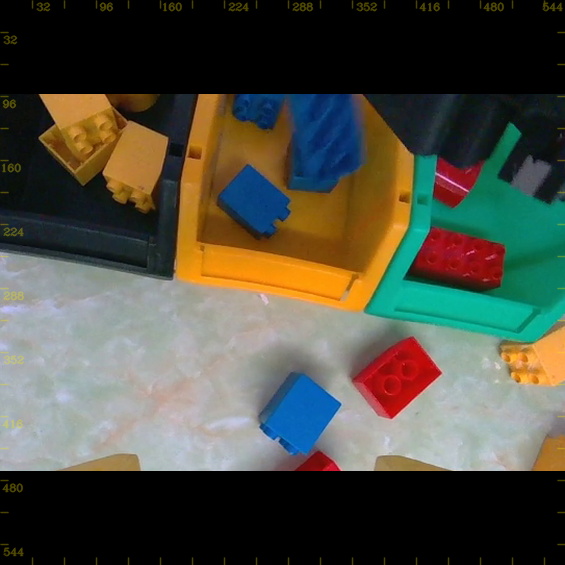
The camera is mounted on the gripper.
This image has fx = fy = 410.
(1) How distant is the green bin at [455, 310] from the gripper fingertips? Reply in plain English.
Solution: Distance from the claw tips to the green bin at [455, 310] is estimated at 21.1 centimeters.
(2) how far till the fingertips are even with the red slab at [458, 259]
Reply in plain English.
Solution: The forward distance from the fingertips along the tool axis to the red slab at [458, 259] is 19.6 centimeters.
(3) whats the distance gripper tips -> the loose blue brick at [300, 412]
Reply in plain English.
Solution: The loose blue brick at [300, 412] lies roughly 15.7 centimeters from the fingertips.
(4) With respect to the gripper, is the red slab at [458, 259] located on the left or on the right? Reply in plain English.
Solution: Aligning the TCP with the red slab at [458, 259] requires a shift to the right.
